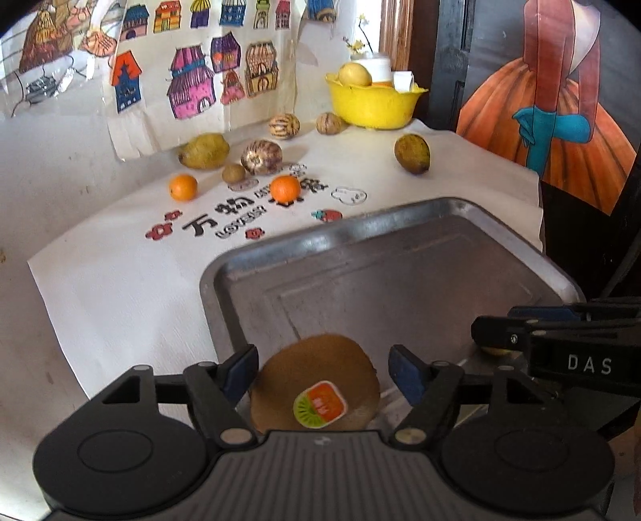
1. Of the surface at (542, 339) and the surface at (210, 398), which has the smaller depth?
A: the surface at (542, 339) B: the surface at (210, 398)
B
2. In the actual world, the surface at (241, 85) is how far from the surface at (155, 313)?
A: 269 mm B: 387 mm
B
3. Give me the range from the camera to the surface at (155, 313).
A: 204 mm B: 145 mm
A
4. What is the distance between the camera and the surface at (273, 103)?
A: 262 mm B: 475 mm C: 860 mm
B
